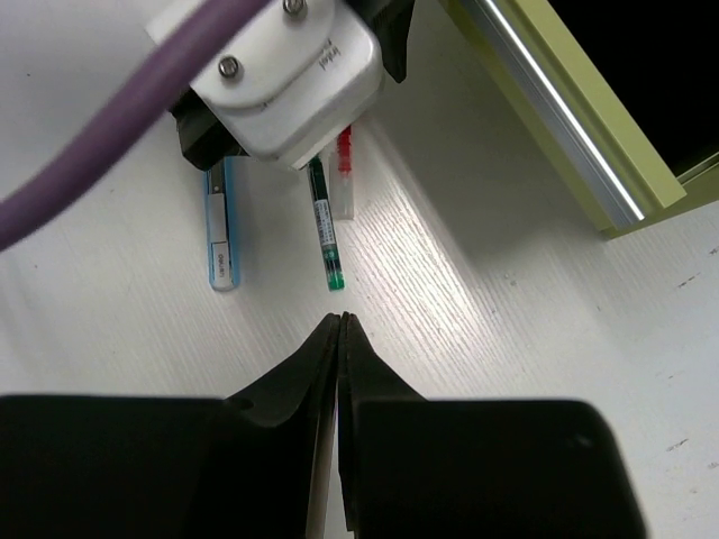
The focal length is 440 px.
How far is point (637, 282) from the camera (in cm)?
28.7
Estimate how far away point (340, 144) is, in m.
0.294
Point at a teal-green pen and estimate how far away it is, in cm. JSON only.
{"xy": [316, 173], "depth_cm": 29.0}
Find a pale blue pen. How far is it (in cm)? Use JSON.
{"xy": [223, 241], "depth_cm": 28.6}
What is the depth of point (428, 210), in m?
0.292
